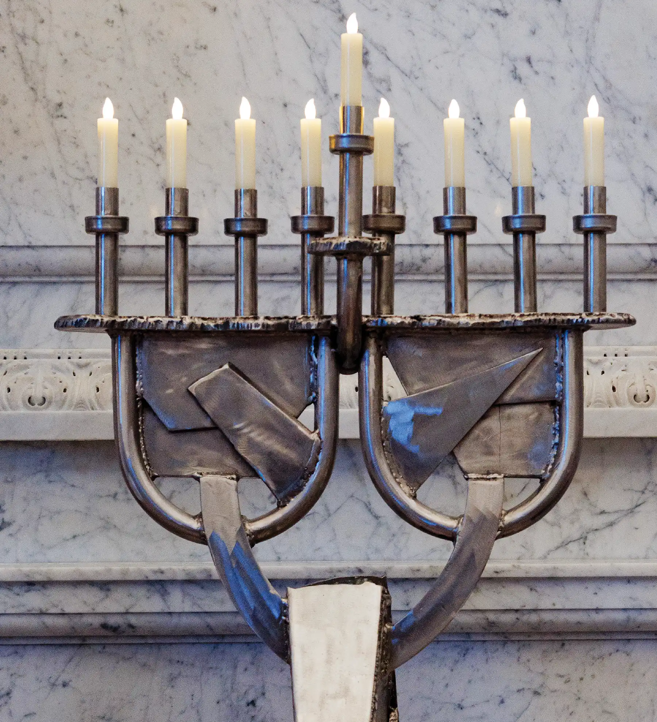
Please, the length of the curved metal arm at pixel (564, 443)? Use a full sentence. The longest side of the curved metal arm at pixel (564, 443) is approximately 0.7 feet.
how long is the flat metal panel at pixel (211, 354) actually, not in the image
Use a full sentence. The physical length of the flat metal panel at pixel (211, 354) comes to roughly 0.6 feet.
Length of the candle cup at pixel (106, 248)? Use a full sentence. The actual length of the candle cup at pixel (106, 248) is close to 0.5 feet.
